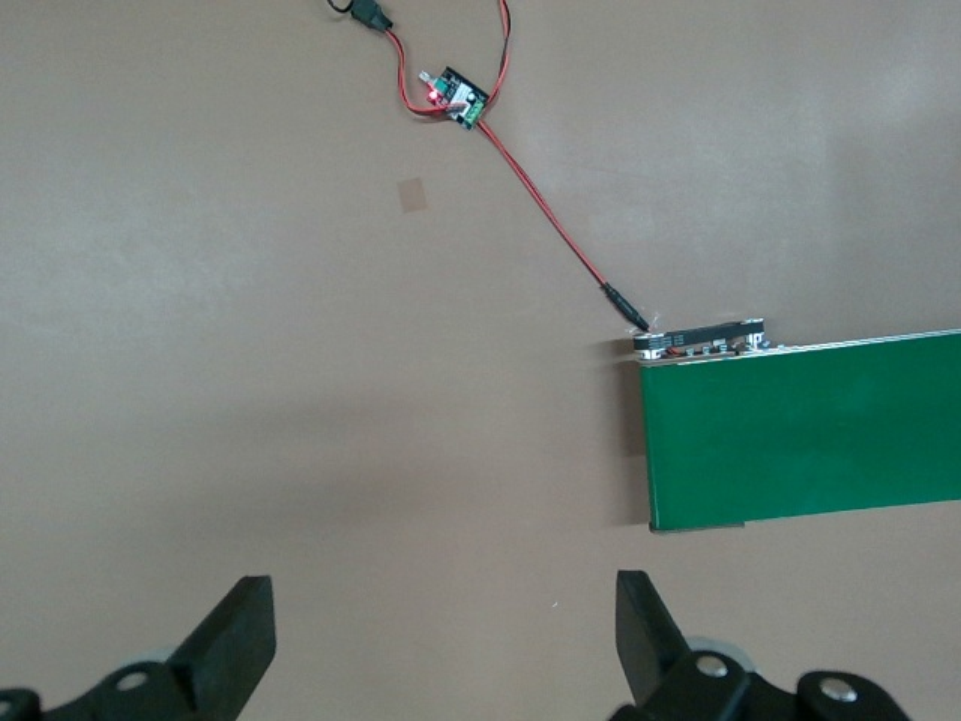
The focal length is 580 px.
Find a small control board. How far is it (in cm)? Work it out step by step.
Pixel: (452, 90)
Edge pixels: (424, 72), (481, 115)
Apparent size = √((481 − 424)² + (115 − 72)²) = 71 px
Actual size ≈ 6.6 cm
Distance = focal length × actual size ÷ apparent size = 580 × 6.6 ÷ 71 = 53.9 cm
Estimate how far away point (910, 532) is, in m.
0.581
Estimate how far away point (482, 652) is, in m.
0.614
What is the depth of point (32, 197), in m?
0.563
